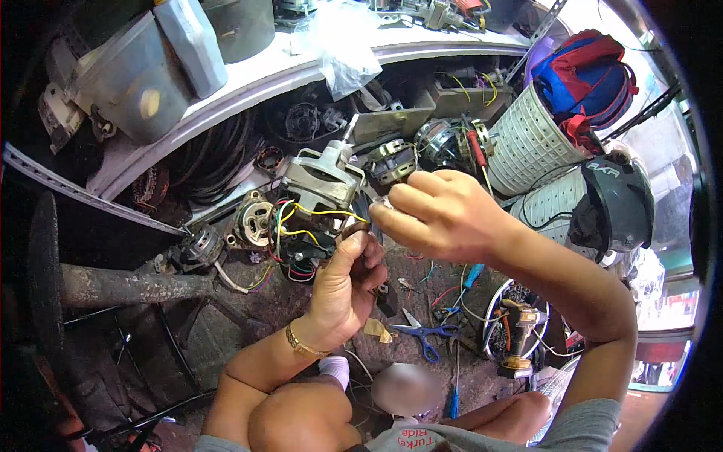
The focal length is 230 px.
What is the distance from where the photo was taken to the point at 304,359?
0.797 feet

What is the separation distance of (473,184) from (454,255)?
6.1 centimetres

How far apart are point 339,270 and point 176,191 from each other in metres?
0.506

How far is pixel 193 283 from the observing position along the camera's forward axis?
0.456 meters

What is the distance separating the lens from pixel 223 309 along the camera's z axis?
58.7 centimetres

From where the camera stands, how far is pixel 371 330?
0.595 meters

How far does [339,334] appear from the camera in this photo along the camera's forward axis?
0.223 meters

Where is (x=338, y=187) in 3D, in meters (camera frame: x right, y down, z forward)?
(-0.014, -0.038, 0.226)

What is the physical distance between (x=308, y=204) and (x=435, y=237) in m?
0.120

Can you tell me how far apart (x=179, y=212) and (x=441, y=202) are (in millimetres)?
658

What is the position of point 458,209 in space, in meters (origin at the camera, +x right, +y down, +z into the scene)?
(0.078, -0.013, 0.159)

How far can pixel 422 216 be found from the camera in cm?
17.0

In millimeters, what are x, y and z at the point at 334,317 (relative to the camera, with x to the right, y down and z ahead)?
(-18, 88, 215)

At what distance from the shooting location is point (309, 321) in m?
0.224

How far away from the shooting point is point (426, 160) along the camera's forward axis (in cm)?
65.3

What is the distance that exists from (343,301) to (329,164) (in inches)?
5.24

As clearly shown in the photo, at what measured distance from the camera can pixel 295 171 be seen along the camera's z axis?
22.6cm
